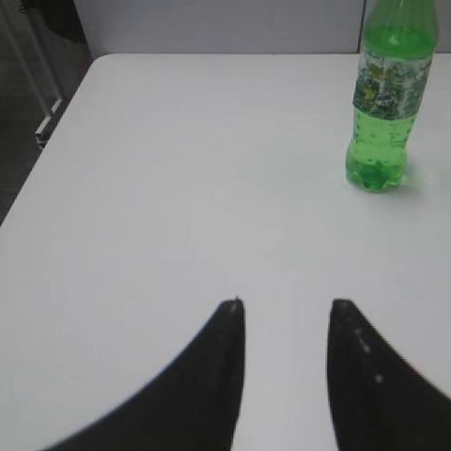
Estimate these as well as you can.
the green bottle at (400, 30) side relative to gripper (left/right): right
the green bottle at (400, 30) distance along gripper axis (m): 0.303
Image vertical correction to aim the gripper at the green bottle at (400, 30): up
